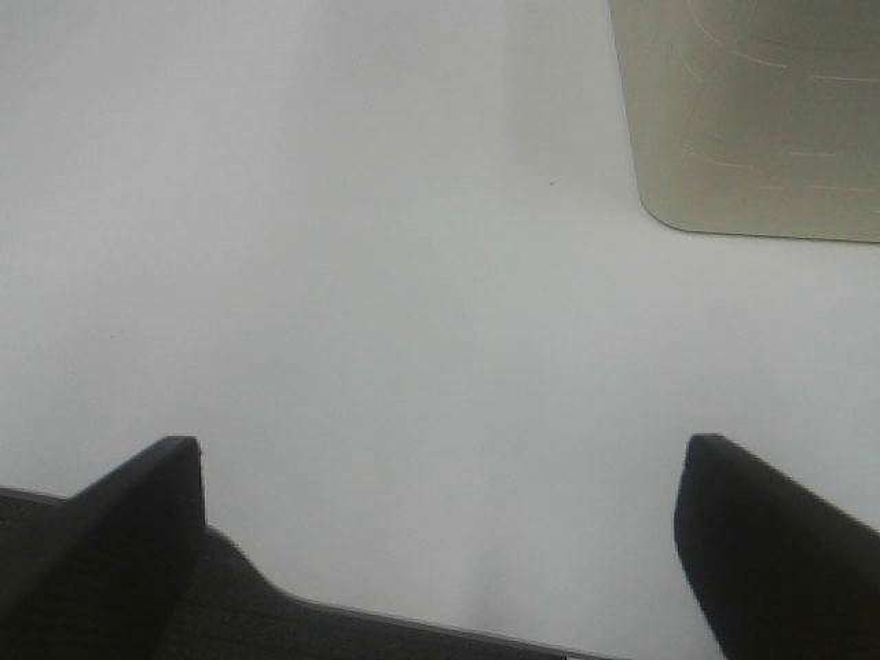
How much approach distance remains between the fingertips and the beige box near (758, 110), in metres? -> 0.248 m
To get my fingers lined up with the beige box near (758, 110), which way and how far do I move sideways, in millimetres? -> right by 161 mm
